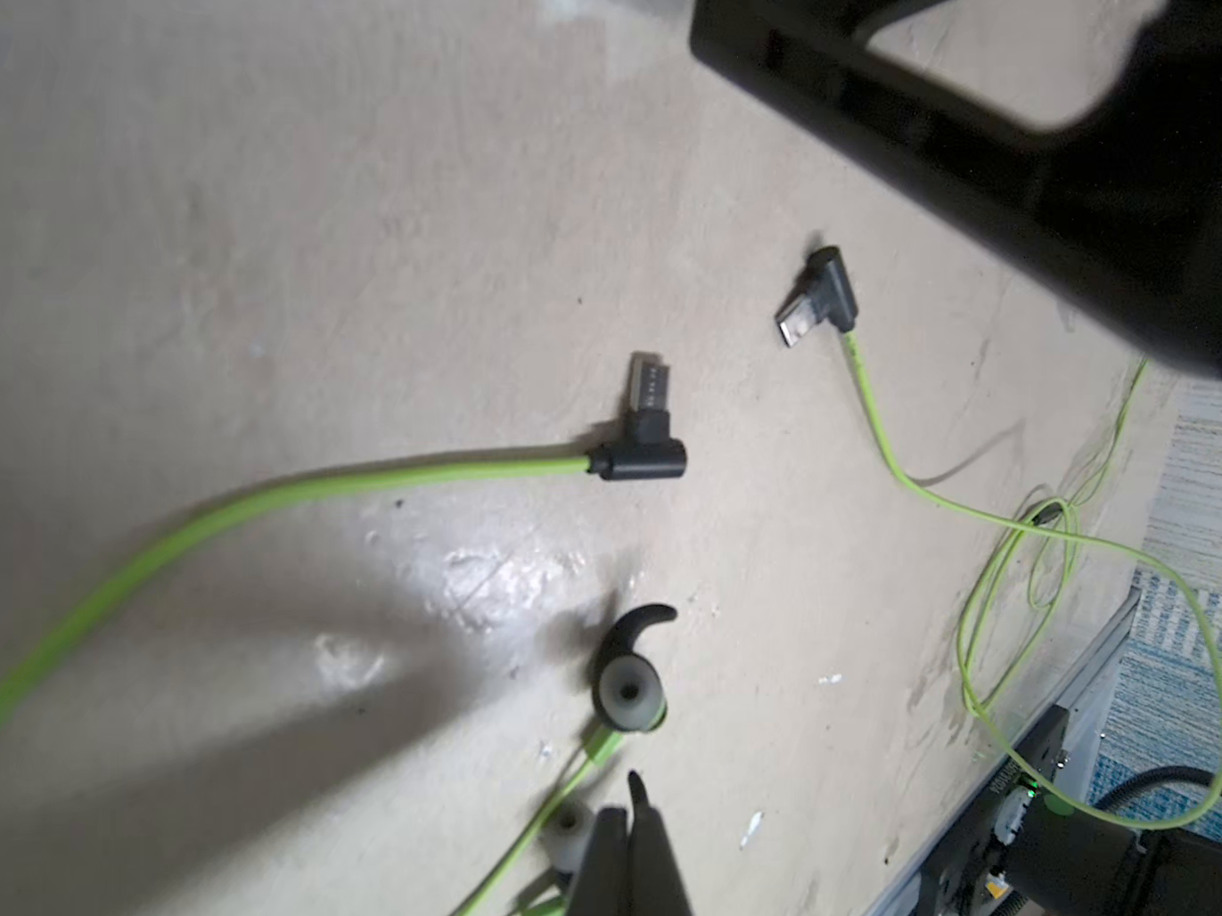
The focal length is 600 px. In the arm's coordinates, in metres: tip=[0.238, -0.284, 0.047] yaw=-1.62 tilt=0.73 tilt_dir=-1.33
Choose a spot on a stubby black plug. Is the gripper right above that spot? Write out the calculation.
Stubby black plug: at (648, 454)
Spot straight below the gripper: (543, 740)
Offset right in the image ~ 0.021 m
Offset up in the image ~ 0.052 m
Image right, in the arm's axes = (cos(yaw), sin(yaw)) = (cos(-1.62), sin(-1.62)) = (-0.049, -0.999)
Image up, in the arm's axes = (-sin(yaw), cos(yaw)) = (0.999, -0.049)
Move = offset right * image right + offset up * image up = 0.021 * (-0.049, -0.999) + 0.052 * (0.999, -0.049) = (0.051, -0.024) m
New position = tip + move = (0.238, -0.284) + (0.051, -0.024) = (0.289, -0.308) m
Distance to move = sqrt(0.051**2 + (-0.024)**2) = 0.056 m
Lined up (within 0.02 m)? 0.056 >= 0.02, so no
